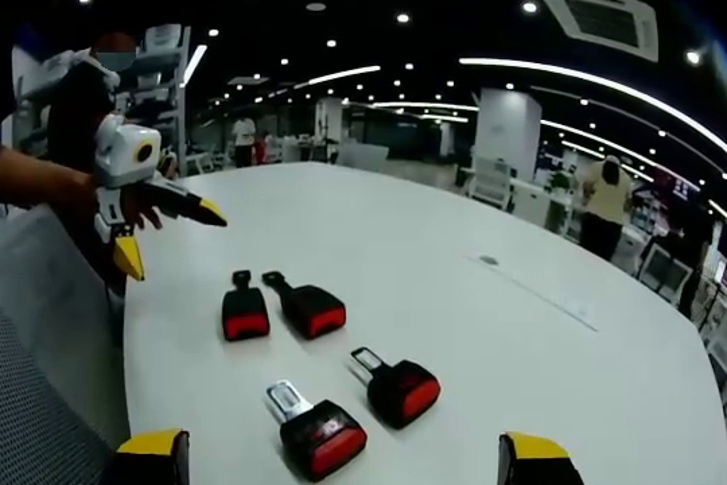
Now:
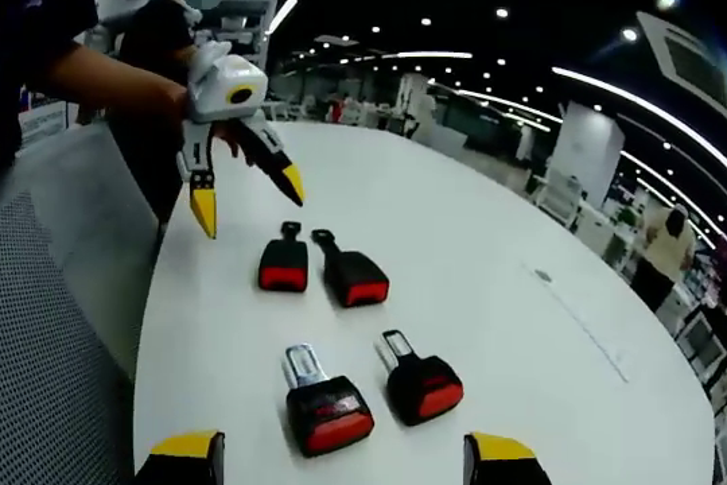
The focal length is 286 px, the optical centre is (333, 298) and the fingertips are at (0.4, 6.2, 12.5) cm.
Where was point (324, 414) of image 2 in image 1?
[318, 438]
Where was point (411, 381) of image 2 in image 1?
[389, 389]
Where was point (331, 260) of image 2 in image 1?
[286, 299]
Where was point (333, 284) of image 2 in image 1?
[293, 321]
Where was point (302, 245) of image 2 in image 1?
[256, 291]
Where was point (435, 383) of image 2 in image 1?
[411, 384]
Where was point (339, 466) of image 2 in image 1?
[345, 482]
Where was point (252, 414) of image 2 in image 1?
[252, 456]
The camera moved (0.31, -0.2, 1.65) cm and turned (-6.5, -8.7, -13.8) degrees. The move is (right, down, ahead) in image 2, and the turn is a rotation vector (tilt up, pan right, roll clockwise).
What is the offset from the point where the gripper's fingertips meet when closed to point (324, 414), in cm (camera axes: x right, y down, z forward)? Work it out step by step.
In image 1: (318, 438)
Lens distortion: too large to triangulate
Depth ≈ 17.2 cm
Right of the camera ≈ -0.6 cm
Down from the camera ≈ 7.4 cm
From the fingertips = (right, down, depth) - fingertips = (-0.6, 7.4, 17.2) - (0.4, 6.2, 12.5) = (-1.0, 1.2, 4.7) cm
Between the fingers? no
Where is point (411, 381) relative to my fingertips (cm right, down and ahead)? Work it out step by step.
In image 1: (389, 389)
Lens distortion: small
Corrected for the turn = (389, 389) rotated by (6.5, 8.7, 13.8) degrees = (413, 373)
Parallax in y = 373 - 381 = -8 px, too small to triangulate
Depth ≈ 20.2 cm
Right of the camera ≈ 5.8 cm
Down from the camera ≈ 6.3 cm
From the fingertips = (right, down, depth) - fingertips = (5.8, 6.3, 20.2) - (0.4, 6.2, 12.5) = (5.4, 0.1, 7.7) cm
Between the fingers? no
